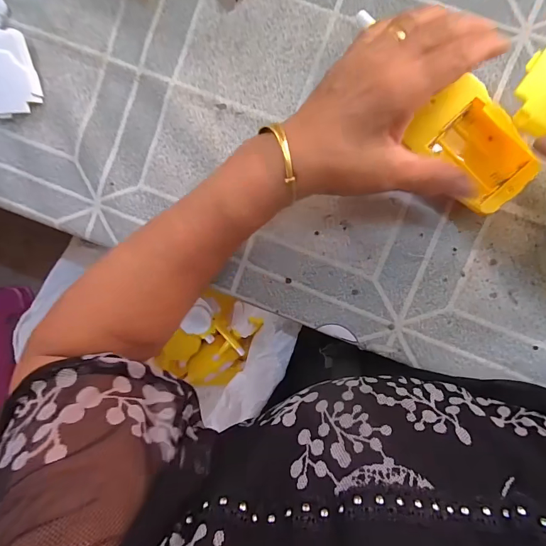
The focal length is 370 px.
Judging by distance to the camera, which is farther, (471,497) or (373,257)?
(373,257)

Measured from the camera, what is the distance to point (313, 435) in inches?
7.98

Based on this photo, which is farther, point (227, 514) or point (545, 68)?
point (545, 68)

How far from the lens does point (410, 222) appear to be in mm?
287

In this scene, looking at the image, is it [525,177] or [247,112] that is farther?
[247,112]

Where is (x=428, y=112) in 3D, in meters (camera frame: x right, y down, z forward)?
(0.106, -0.109, 0.246)

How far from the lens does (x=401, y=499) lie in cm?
16.2

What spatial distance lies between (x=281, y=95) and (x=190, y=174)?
9.7 centimetres

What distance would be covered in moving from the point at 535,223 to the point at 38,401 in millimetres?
353

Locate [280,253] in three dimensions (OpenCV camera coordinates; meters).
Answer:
(0.007, -0.016, 0.307)

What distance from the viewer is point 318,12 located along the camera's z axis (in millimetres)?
280

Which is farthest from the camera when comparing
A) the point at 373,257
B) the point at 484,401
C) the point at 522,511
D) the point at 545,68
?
the point at 373,257

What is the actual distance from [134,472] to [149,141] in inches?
9.56

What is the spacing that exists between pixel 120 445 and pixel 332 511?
11.5 centimetres

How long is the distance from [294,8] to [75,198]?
0.770 feet

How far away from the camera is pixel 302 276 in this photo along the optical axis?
1.002ft

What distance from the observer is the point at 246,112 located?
0.977 feet

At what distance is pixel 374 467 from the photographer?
0.18m

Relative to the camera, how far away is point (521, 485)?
173mm

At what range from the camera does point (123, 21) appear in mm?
302

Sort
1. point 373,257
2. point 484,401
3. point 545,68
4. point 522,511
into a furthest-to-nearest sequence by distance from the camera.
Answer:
point 373,257
point 484,401
point 545,68
point 522,511

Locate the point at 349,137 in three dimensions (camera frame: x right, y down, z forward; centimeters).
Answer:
(4.4, -7.6, 20.6)

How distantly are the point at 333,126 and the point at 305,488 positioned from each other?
18.8 centimetres
